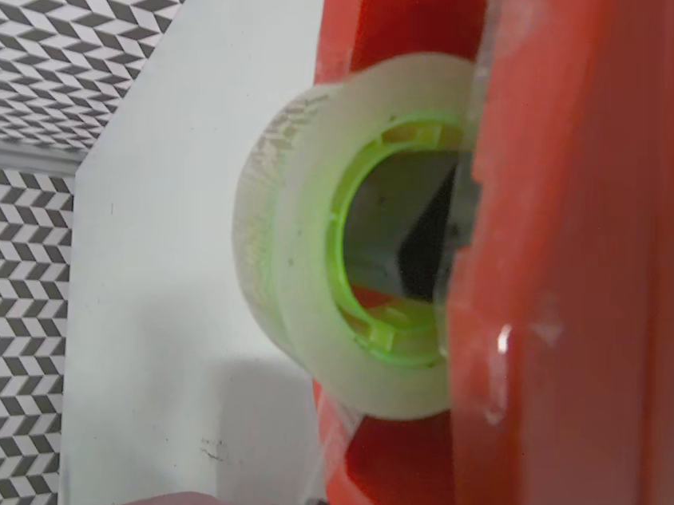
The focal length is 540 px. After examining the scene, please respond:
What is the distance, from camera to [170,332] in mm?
359

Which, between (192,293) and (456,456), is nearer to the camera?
(456,456)

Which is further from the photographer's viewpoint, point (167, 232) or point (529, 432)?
point (167, 232)

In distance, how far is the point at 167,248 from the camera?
37.1 centimetres

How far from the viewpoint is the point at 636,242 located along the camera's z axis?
0.244 feet

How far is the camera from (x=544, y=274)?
6.6cm

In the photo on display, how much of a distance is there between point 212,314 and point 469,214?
0.250 meters

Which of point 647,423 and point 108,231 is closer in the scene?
point 647,423

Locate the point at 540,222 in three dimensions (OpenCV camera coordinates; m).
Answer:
(0.023, -0.004, 0.065)

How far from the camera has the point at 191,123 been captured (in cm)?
34.7

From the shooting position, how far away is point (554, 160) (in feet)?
0.211

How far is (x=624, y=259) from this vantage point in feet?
0.242

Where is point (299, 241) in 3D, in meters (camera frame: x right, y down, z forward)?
(-0.006, -0.002, 0.075)

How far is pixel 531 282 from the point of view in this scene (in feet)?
0.215

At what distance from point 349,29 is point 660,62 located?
0.046 m

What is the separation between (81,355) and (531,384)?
635 millimetres

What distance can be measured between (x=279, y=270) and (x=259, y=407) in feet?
0.633

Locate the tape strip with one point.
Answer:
(328, 451)
